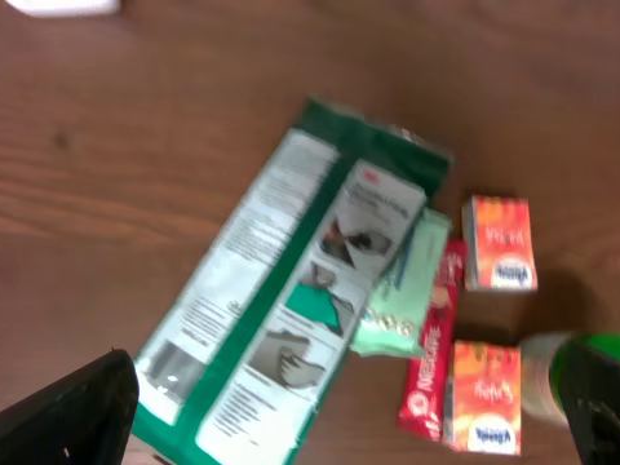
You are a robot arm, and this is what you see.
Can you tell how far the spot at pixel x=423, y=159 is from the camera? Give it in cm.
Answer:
34.4 cm
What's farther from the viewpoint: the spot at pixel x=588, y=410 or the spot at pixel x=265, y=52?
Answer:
the spot at pixel x=265, y=52
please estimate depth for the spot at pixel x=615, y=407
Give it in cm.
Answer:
7.0 cm
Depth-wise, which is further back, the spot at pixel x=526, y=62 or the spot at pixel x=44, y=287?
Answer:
the spot at pixel x=526, y=62
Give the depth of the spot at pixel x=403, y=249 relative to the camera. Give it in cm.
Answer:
31.8 cm
